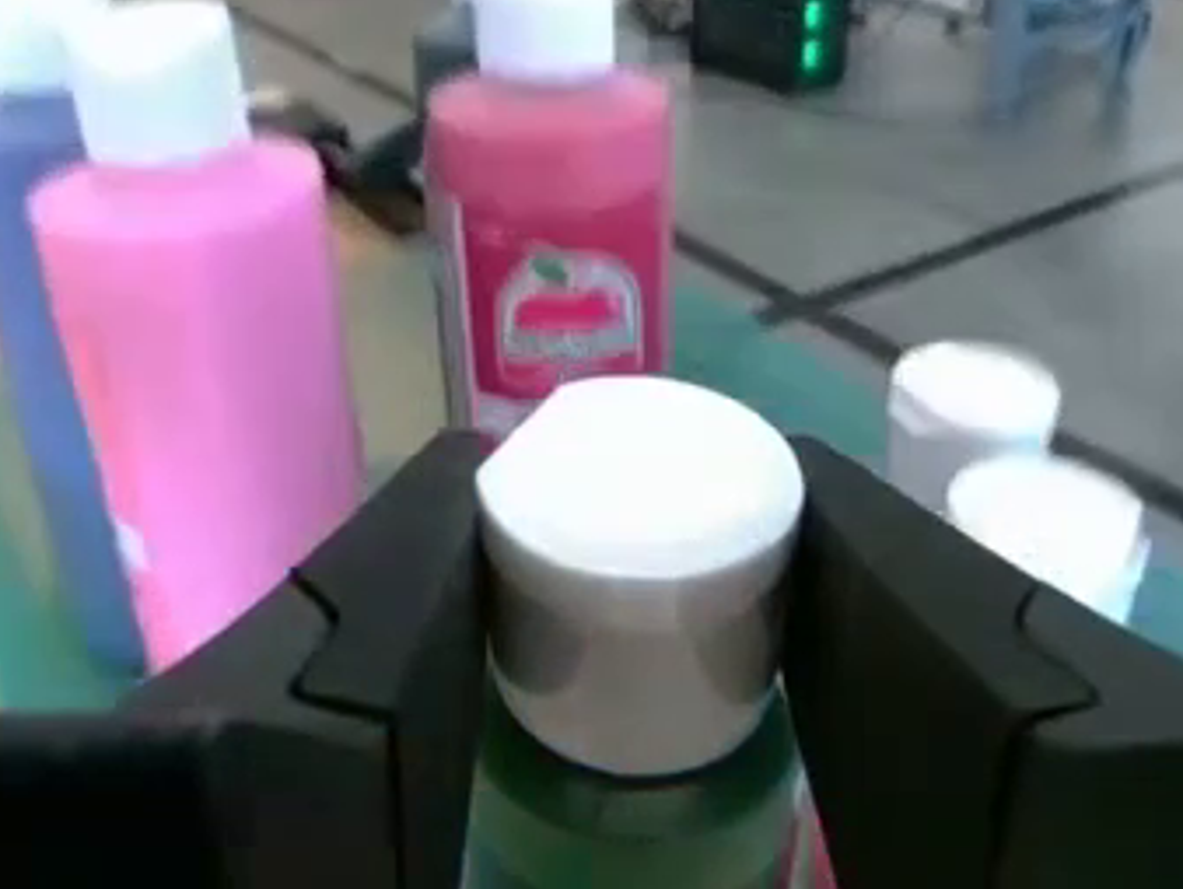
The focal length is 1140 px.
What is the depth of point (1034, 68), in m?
3.41
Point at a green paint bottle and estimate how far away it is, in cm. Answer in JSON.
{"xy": [624, 792], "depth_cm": 9.3}
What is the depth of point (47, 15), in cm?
21.9
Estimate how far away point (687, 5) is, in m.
4.04
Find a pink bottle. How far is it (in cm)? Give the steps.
Position in the image: (225, 376)
Endpoints: (64, 355), (336, 287)
Size in pixels = sqrt((336 - 64)^2 + (355 - 287)^2) = 280 px
Physical size ≈ 4.6 cm
Distance from the camera = focal length * physical size / size in pixels = 1140 * 4.6 / 280 = 18.7 cm
